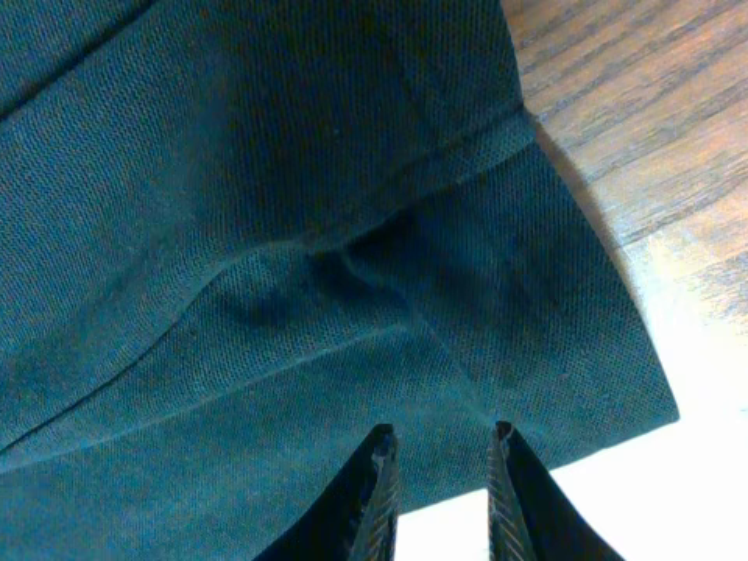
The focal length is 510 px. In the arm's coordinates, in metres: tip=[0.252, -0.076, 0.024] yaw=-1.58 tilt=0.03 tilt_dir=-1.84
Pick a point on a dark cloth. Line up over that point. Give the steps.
Dark cloth: pixel (281, 262)
Where the gripper would land: (440, 362)
Offset right in the image ≈ -0.036 m
Offset up in the image ≈ 0.028 m
Image right, in the arm's axes = (cos(yaw), sin(yaw)) = (cos(-1.58), sin(-1.58)) = (-0.009, -1.000)
Image up, in the arm's axes = (-sin(yaw), cos(yaw)) = (1.000, -0.009)
Move = offset right × image right + offset up × image up = -0.036 × (-0.009, -1.000) + 0.028 × (1.000, -0.009) = (0.028, 0.036) m
Goal = tip + move = (0.252, -0.076) + (0.028, 0.036) = (0.280, -0.040) m
Length of the move = √(0.028² + 0.036²) = 0.046 m
Already lined up (within 0.02 m)? 0.046 ≥ 0.02, so no
